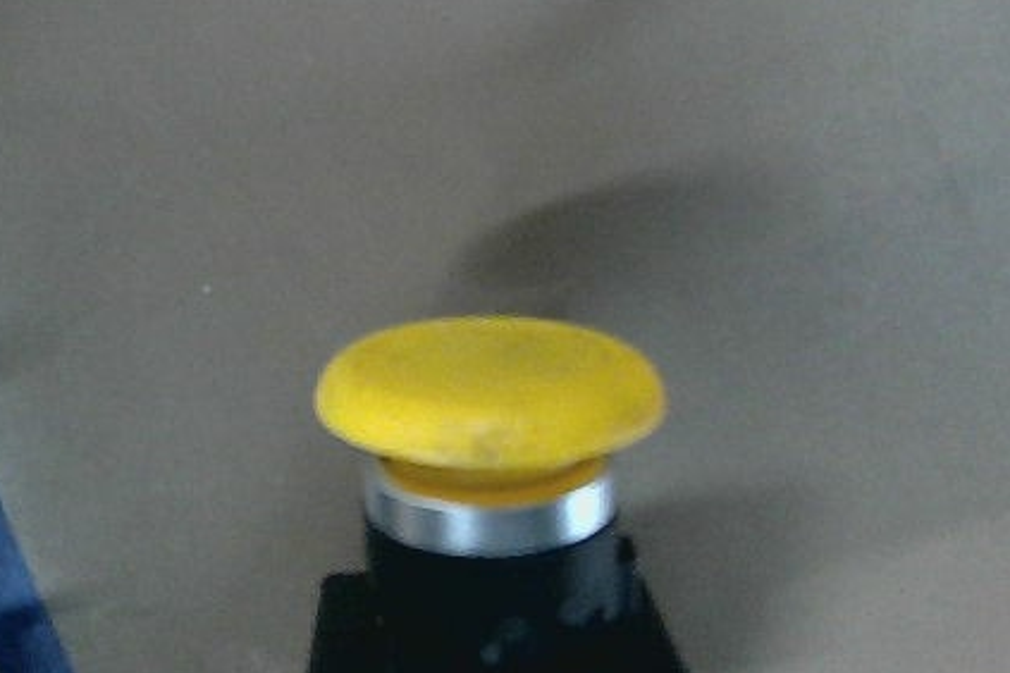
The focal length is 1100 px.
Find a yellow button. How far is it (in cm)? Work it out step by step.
Location: (502, 402)
Endpoints: (326, 424), (657, 377)
Span in the image = √((657 − 326)² + (424 − 377)²) = 334 px
Physical span ≈ 4.1 cm
Distance = focal length × physical span / span in the image = 1100 × 4.1 / 334 = 13.5 cm
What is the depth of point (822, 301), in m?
0.164
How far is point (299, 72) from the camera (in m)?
0.156
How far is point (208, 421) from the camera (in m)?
0.159
